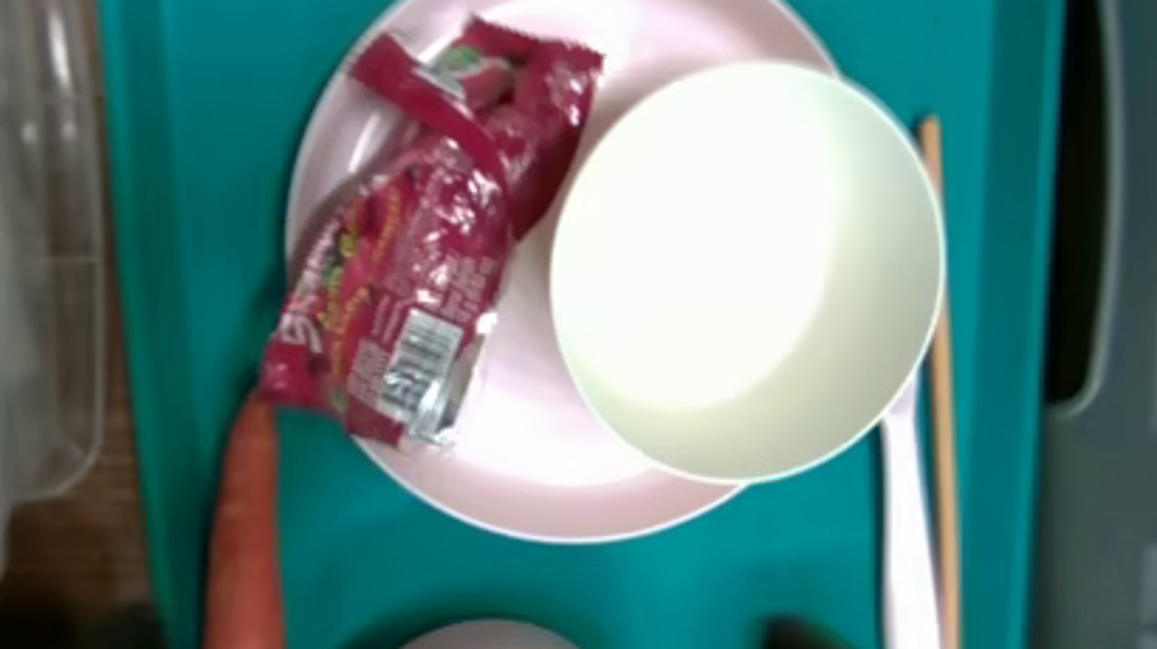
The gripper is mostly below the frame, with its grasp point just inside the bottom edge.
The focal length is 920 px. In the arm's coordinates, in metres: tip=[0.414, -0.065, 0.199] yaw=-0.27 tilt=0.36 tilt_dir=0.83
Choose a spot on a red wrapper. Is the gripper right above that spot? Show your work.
Red wrapper: at (371, 351)
Spot straight below the gripper: (362, 357)
Gap right in the image ≈ 0.002 m
Gap up in the image ≈ 0.001 m
Image right, in the arm's axes = (cos(yaw), sin(yaw)) = (cos(-0.27), sin(-0.27)) = (0.964, -0.267)
Image up, in the arm's axes = (-sin(yaw), cos(yaw)) = (0.267, 0.964)
Move = gap right × image right + gap up × image up = 0.002 × (0.964, -0.267) + 0.001 × (0.267, 0.964) = (0.002, 0.000) m
Target = tip + move = (0.414, -0.065) + (0.002, 0.000) = (0.416, -0.065) m
Distance to move = √(0.002² + 0.000²) = 0.002 m
Lined up (within 0.02 m)? 0.002 < 0.02, so yes
